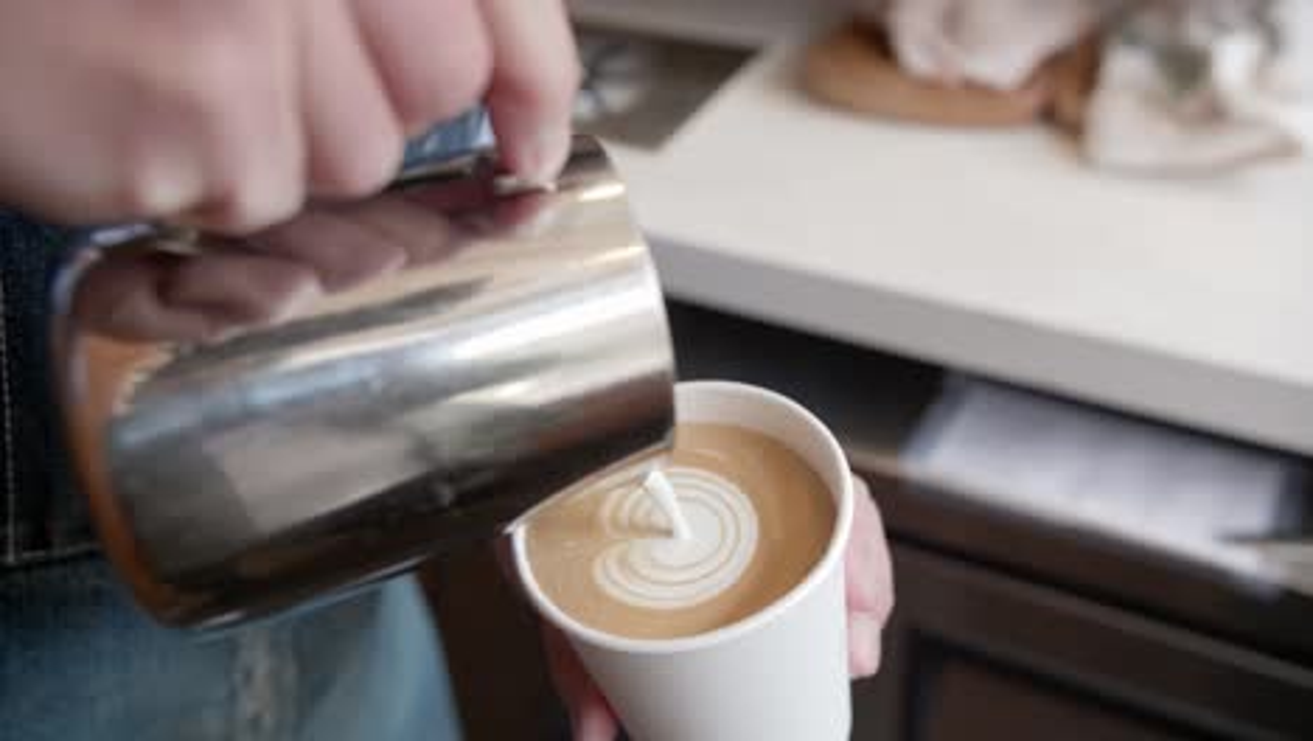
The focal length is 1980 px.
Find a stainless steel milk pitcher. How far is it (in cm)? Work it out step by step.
Position in the image: (357, 380)
Endpoints: (77, 464), (660, 296)
Apparent span = sqrt((660 - 77)^2 + (464 - 296)^2) = 607 px
Real span: about 10.5 cm
Distance from the camera = focal length * real span / apparent span = 1980 * 10.5 / 607 = 34.3 cm
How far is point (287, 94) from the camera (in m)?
0.305
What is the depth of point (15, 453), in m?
0.406
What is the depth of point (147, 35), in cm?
29.5
